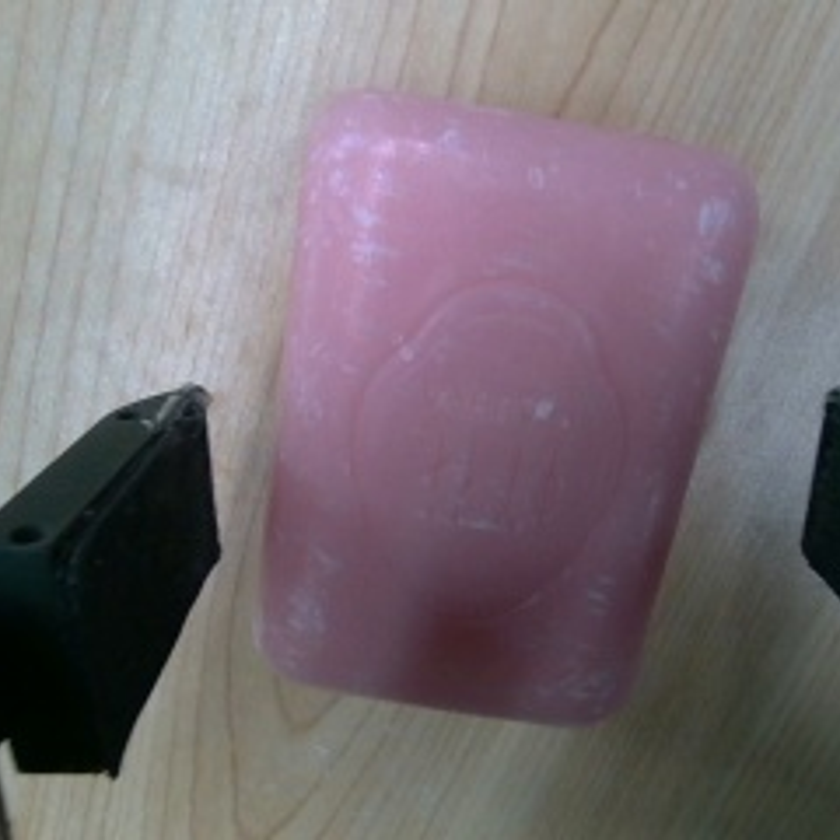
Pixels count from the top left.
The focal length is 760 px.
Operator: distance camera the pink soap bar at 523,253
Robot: about 7.7 centimeters
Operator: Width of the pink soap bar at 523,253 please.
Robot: about 4.4 centimeters
